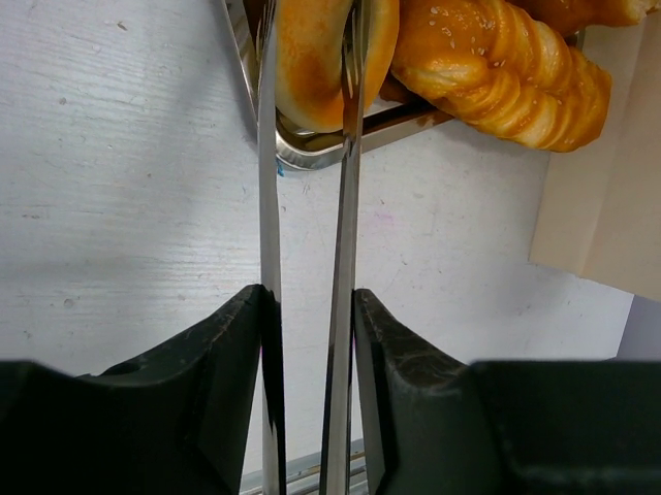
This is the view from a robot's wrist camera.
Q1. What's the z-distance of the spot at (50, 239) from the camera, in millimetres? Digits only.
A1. 186

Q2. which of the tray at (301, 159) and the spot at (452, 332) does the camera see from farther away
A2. spot at (452, 332)

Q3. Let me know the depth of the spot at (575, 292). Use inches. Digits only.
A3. 20.4

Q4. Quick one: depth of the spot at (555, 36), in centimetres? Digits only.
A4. 29.5

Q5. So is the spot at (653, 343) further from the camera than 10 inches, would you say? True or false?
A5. True

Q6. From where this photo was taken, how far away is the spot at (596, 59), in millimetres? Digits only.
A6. 363

